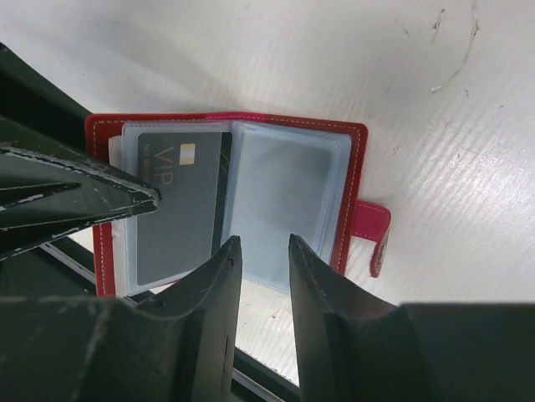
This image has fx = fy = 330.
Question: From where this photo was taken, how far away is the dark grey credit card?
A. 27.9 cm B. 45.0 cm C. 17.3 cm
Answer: C.

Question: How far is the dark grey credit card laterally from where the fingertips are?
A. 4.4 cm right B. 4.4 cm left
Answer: B.

